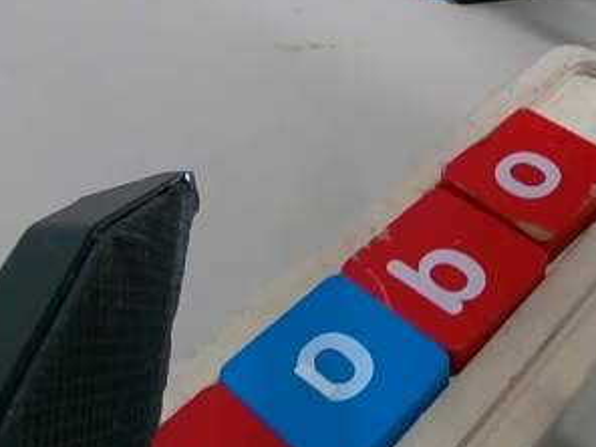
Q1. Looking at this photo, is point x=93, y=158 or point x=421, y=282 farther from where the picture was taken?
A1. Point x=93, y=158 sits farther back.

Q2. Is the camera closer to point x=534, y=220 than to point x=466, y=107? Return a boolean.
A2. true

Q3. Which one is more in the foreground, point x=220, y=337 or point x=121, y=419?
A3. Should be point x=121, y=419.

